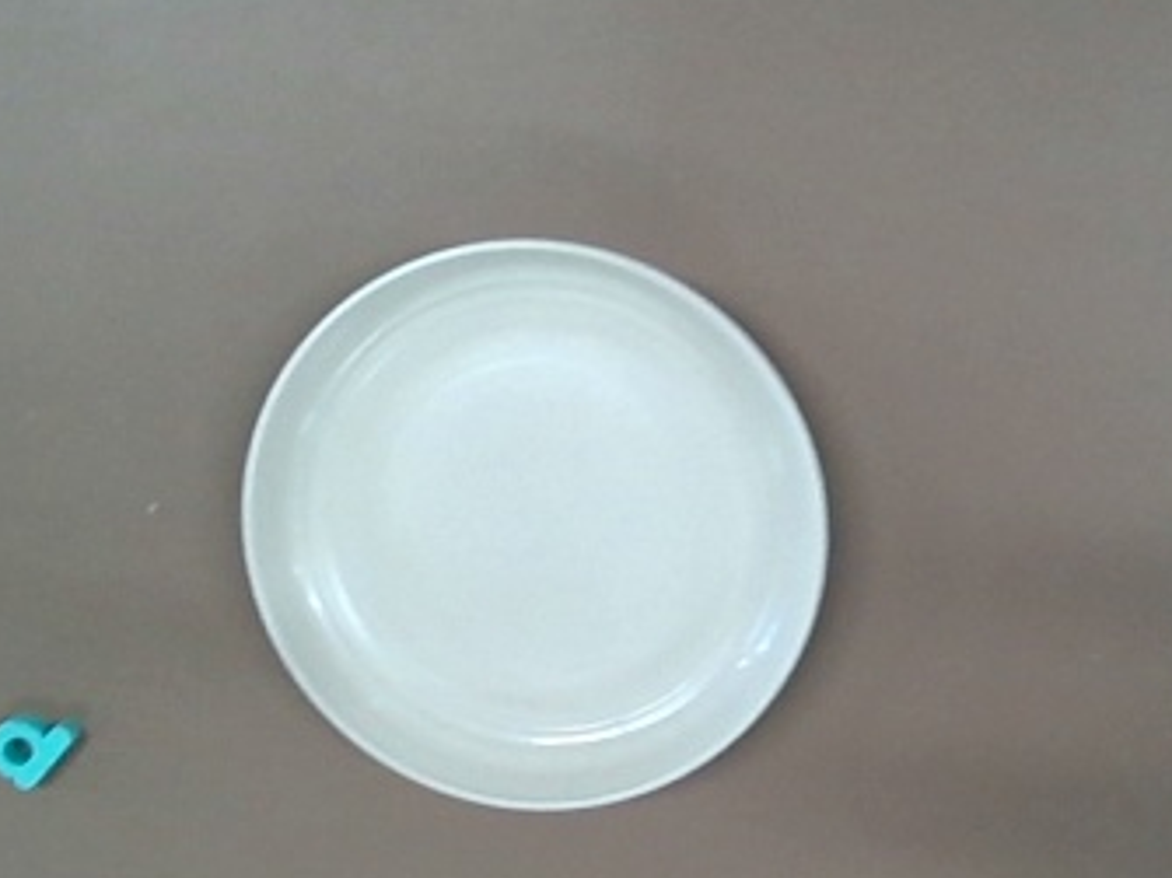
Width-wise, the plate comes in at 20.0 centimetres.
